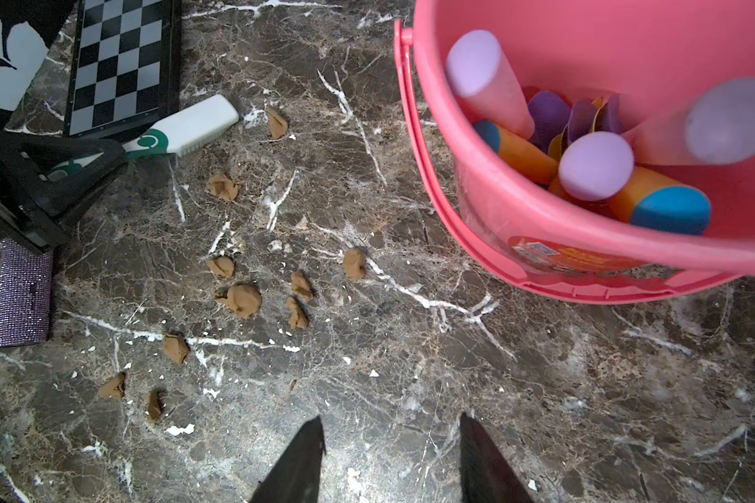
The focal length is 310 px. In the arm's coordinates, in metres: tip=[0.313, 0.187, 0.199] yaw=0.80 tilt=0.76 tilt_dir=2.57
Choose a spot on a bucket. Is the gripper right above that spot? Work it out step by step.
Bucket: pixel (649, 40)
Spot straight below the gripper: (425, 382)
Gap right in the image: about 0.164 m
Gap up in the image: about 0.216 m
Image right, in the arm's axes = (cos(yaw), sin(yaw)) = (cos(0.80), sin(0.80)) = (0.697, 0.717)
Image up, in the arm's axes = (-sin(yaw), cos(yaw)) = (-0.717, 0.697)
Move = gap right * image right + gap up * image up = 0.164 * (0.697, 0.717) + 0.216 * (-0.717, 0.697) = (-0.041, 0.268) m
Goal = tip + move = (0.313, 0.187) + (-0.041, 0.268) = (0.272, 0.455) m
Distance to move = sqrt((-0.041)^2 + 0.268^2) = 0.271 m
Lined up (within 0.02 m)? 0.271 >= 0.02, so no
